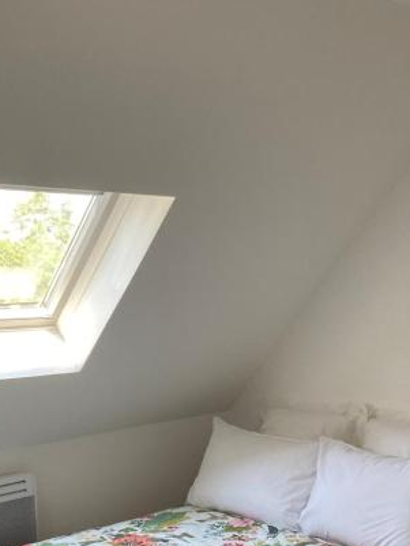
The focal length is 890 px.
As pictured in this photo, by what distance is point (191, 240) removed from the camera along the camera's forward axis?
3129 mm

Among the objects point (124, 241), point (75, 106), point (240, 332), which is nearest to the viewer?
point (75, 106)

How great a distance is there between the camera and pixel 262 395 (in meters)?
4.07

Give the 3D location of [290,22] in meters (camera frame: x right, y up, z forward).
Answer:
(0.24, 0.69, 2.55)

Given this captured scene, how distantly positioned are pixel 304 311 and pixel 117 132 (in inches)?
62.3

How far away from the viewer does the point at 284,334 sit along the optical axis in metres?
3.97

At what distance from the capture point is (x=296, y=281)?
3.71 m

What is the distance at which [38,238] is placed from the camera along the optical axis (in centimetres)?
327

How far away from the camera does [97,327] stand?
3.29m

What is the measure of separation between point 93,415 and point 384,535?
135cm

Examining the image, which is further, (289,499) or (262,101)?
(289,499)

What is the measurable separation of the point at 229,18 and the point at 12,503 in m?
2.02

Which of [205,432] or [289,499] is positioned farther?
[205,432]

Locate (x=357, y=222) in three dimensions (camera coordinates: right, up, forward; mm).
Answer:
(619, 202, 3630)

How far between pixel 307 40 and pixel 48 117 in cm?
79

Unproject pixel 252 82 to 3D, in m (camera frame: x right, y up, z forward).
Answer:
(0.14, 0.56, 2.69)

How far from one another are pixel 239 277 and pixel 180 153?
2.63ft

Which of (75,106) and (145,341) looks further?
(145,341)

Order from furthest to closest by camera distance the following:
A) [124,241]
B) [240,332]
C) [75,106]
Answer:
[240,332], [124,241], [75,106]

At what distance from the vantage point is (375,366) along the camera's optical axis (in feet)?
11.8

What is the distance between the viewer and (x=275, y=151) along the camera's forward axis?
118 inches

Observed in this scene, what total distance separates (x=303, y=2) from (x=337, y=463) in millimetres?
1591

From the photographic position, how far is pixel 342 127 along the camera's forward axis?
3095 mm
